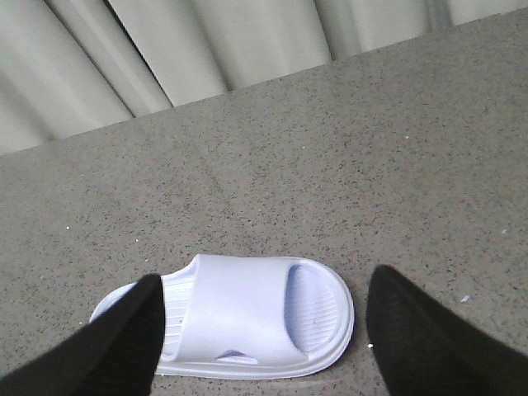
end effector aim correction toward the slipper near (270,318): right: 0.004 meters; down: 0.124 meters
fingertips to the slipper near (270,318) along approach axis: 0.149 meters
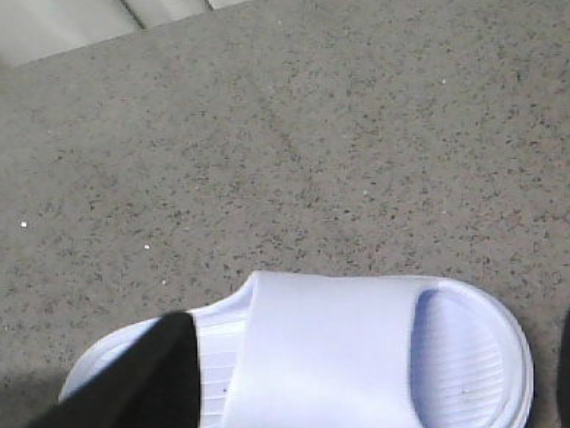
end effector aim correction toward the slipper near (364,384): left: 0.005 meters; down: 0.121 meters
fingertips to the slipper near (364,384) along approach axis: 0.148 meters
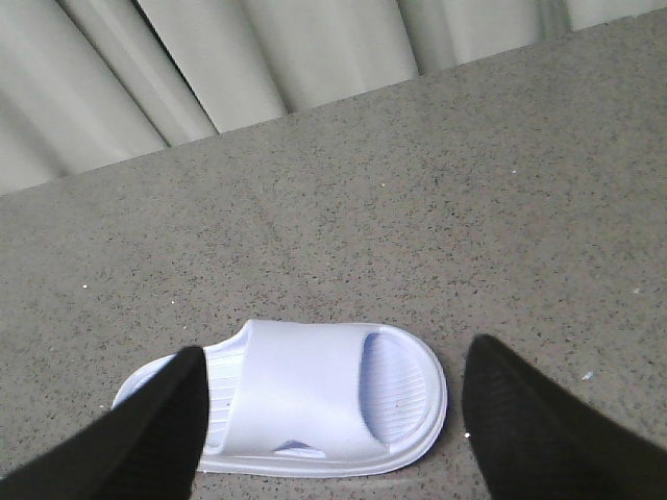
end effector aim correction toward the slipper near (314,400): left: 0.012 meters; down: 0.124 meters
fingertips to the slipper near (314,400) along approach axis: 0.150 meters
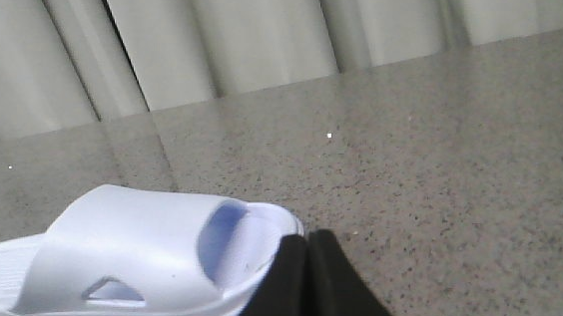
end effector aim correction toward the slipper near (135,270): left: 0.082 meters; down: 0.071 meters
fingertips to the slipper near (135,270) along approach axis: 0.099 meters
